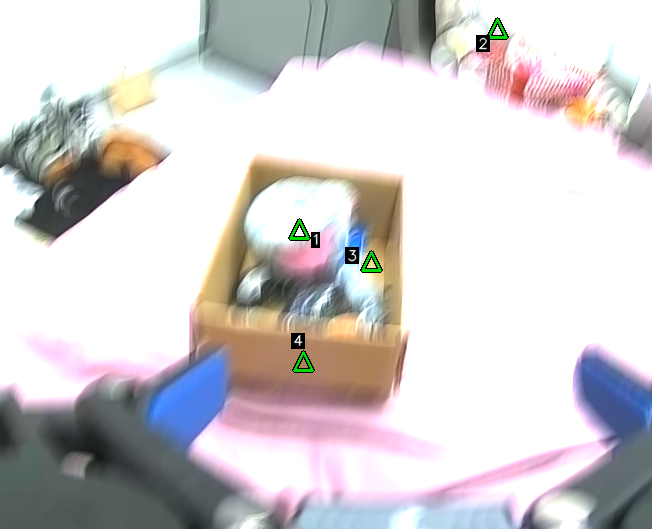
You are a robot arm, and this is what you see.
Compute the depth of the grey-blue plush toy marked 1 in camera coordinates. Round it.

Around 45 centimetres.

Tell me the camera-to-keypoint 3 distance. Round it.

55 centimetres.

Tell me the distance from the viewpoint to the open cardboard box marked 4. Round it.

Approximately 40 centimetres.

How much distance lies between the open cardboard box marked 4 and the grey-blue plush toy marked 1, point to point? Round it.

It comes to 11 centimetres.

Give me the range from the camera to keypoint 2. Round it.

Looks like 97 centimetres.

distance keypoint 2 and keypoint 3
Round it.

Best guess: 68 centimetres.

